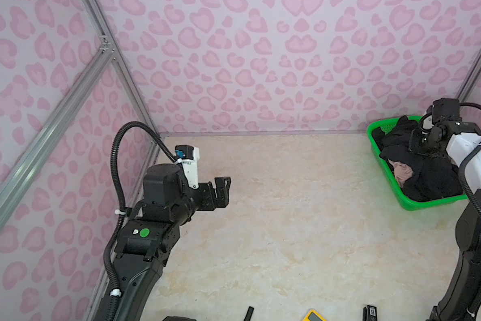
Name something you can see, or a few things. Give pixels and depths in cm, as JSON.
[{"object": "green plastic laundry basket", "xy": [386, 125], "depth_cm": 114.3}]
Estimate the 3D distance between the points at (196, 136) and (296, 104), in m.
0.427
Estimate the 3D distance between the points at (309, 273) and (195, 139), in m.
0.692
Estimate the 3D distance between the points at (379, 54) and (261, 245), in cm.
73.4
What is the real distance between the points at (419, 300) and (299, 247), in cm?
35.7
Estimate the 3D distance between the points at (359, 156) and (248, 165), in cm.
42.3
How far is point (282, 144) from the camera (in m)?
1.204
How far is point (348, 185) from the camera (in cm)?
106.9
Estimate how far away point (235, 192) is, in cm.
105.8
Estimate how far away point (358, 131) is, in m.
1.263
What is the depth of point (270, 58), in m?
1.019
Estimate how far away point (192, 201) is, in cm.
61.6
